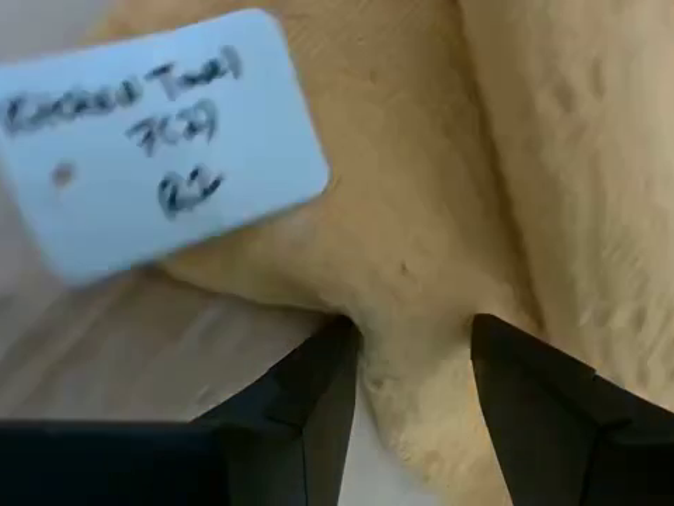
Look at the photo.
Straight-line distance, the surface at (257, 316) to the surface at (420, 155)? Approximately 5.4 cm
Which is closest to the camera between the surface at (546, 440) and the surface at (183, 267)? The surface at (546, 440)
how far away is the surface at (546, 440) from the surface at (323, 56) Approximately 8.8 cm
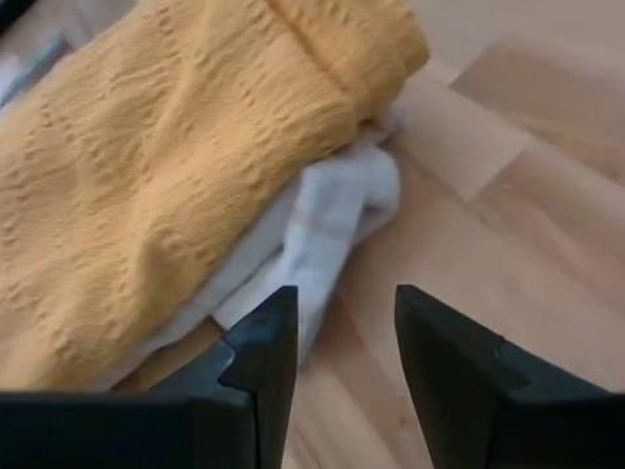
Straight-line distance, the surface at (46, 244) to the white towel located at (327, 227)? Approximately 12.4 cm
Which is closest to the camera between the white towel located at (327, 227) and the surface at (517, 25)? The white towel located at (327, 227)
how far away is the surface at (517, 25) from the surface at (550, 203) Approximately 10.0 cm
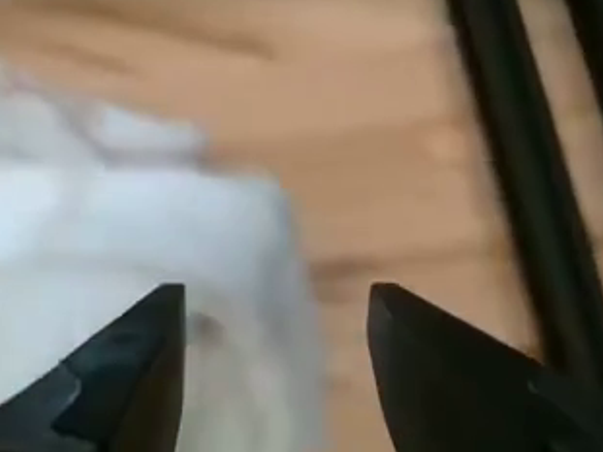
Straight-line distance, the surface at (468, 431) to the surface at (152, 451)? Approximately 3.7 cm
Which is closest to the camera between the surface at (152, 451) and the surface at (598, 251)? The surface at (152, 451)
how far away is the surface at (402, 189) from the surface at (165, 435) Approximately 18.8 cm
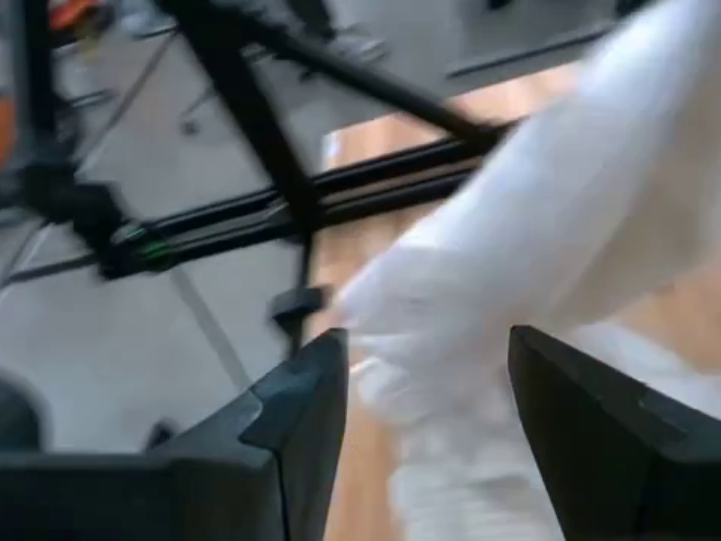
Straight-line distance, the surface at (30, 310) to the surface at (672, 341)? Approximately 219.4 cm
Which is closest to the camera between the surface at (618, 338) and the surface at (413, 137)? The surface at (618, 338)
how far away is the surface at (485, 436) from the surface at (536, 501) Approximately 4.7 cm
